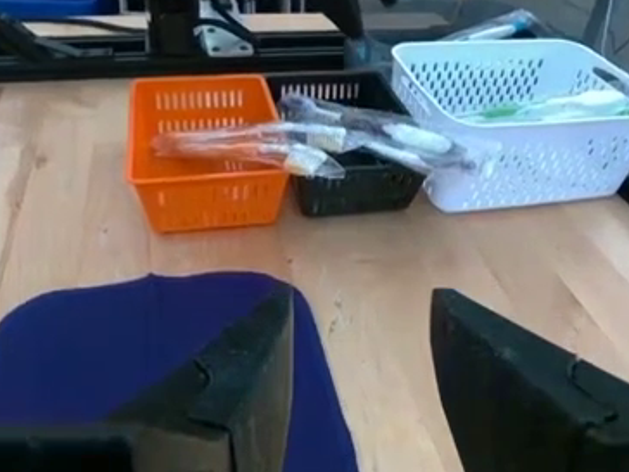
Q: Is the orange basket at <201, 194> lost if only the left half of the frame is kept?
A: No.
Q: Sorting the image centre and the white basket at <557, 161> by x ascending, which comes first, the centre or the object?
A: The centre.
